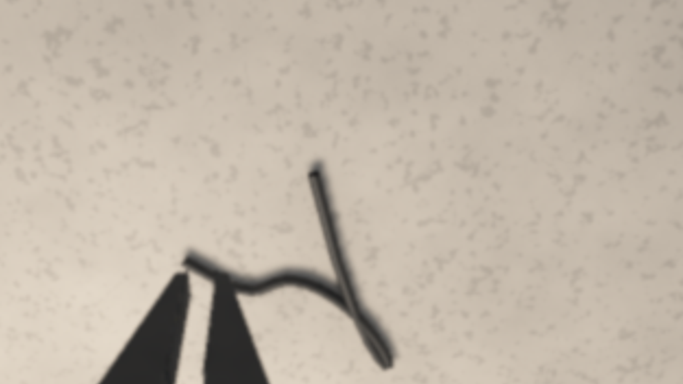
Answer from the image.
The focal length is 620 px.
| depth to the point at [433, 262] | 0.29 metres |
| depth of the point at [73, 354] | 0.31 metres |
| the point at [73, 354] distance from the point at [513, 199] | 0.23 metres |
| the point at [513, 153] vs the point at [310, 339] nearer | the point at [513, 153] |
